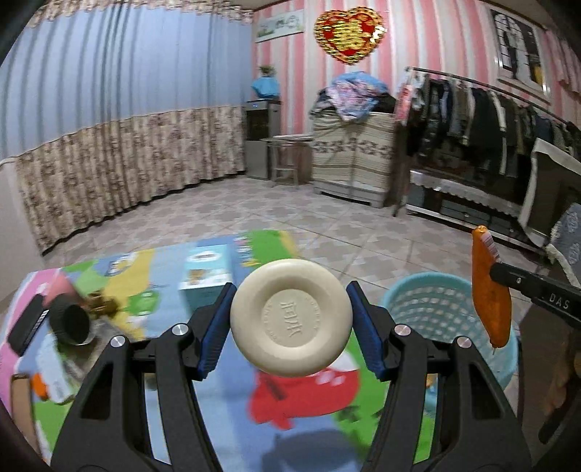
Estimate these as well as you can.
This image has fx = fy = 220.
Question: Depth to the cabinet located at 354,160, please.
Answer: ~1.89 meters

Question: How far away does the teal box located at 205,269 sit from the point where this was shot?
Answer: ~0.30 meters

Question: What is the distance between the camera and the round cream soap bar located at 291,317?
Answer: ~0.09 meters

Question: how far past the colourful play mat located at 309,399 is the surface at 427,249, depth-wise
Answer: ~1.14 meters

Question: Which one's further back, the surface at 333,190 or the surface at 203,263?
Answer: The surface at 333,190

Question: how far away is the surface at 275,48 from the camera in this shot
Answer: ~2.24 meters

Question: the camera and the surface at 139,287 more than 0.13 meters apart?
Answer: Yes

